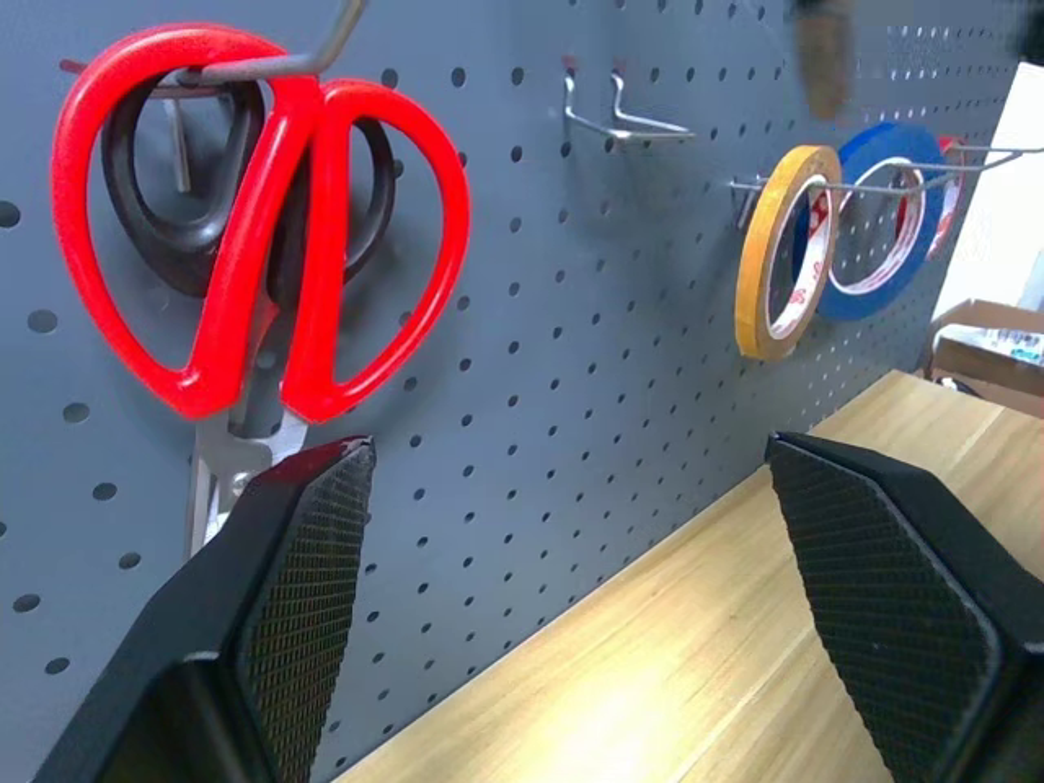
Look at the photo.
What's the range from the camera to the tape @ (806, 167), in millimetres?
Approx. 304 millimetres
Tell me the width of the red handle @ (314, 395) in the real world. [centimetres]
Approx. 3.7 centimetres
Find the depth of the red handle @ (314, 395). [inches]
Approx. 6.5 inches
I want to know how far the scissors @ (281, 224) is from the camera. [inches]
Approx. 5.6 inches
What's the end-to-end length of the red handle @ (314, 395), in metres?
Approx. 0.077 metres
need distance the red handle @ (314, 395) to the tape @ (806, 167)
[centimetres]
Approx. 25.9 centimetres
